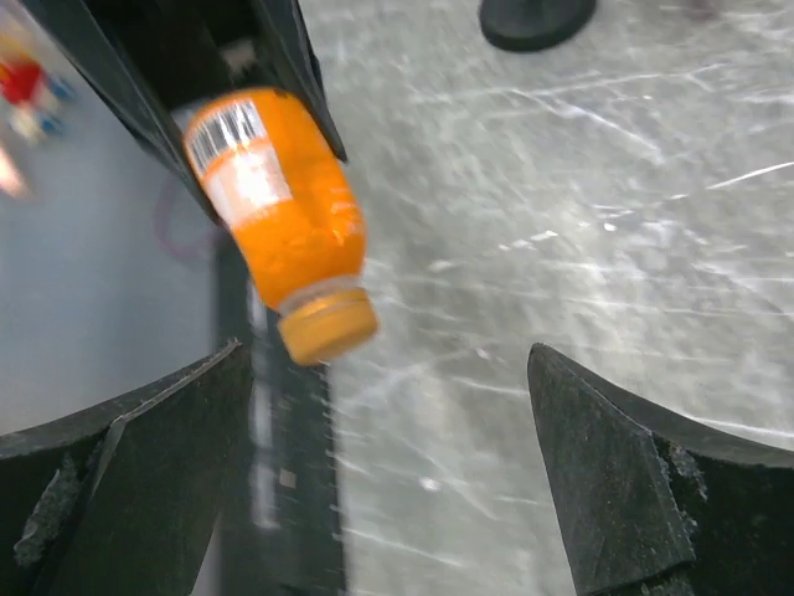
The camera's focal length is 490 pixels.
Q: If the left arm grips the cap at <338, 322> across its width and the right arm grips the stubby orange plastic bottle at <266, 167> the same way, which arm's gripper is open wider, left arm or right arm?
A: Right arm.
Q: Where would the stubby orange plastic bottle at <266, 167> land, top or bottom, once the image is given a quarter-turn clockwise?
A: Top.
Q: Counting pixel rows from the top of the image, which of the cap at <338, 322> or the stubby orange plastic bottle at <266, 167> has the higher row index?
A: The cap.
